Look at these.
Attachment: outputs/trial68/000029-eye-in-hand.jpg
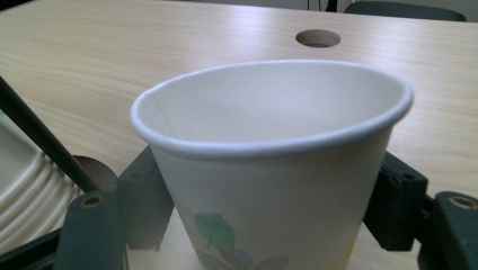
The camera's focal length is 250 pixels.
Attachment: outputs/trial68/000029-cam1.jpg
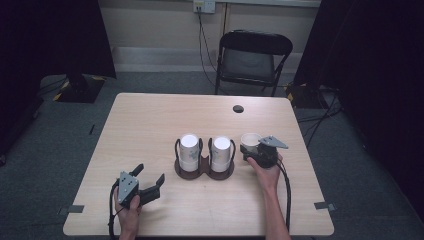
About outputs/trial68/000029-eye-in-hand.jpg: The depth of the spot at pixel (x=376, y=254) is 11.3 cm.
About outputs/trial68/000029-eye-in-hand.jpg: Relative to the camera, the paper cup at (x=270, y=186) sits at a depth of 4.9 cm.
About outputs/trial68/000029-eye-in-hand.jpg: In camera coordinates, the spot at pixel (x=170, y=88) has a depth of 8.5 cm.
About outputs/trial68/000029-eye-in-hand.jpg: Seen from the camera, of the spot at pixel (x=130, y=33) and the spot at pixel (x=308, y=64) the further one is the spot at pixel (x=130, y=33).
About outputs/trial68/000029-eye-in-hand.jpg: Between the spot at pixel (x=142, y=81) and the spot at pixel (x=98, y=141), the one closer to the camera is the spot at pixel (x=98, y=141).
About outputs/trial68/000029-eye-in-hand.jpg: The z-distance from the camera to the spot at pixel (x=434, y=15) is 81.8 cm.
